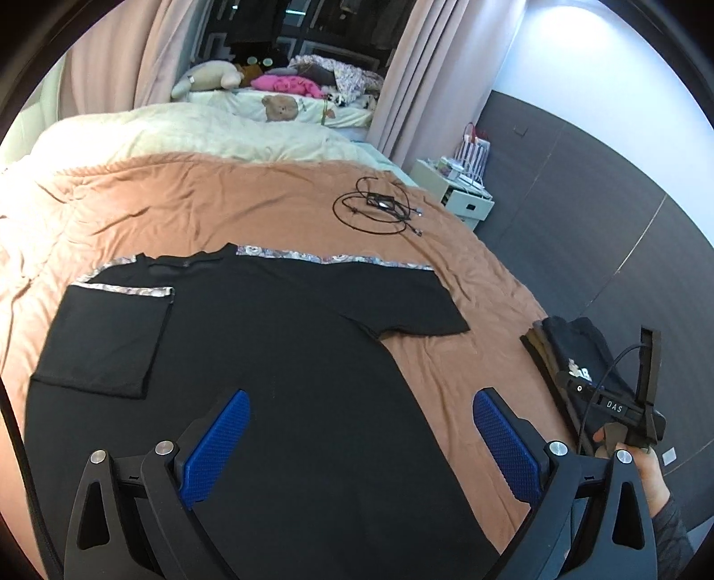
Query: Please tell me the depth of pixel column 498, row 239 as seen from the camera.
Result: 1521 mm
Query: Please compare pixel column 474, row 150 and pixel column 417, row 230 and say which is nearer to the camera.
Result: pixel column 417, row 230
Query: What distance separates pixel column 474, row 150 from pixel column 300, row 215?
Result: 1392 mm
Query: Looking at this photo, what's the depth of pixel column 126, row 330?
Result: 287 mm
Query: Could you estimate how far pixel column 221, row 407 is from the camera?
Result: 90 mm
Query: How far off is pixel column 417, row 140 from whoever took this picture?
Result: 1405 mm
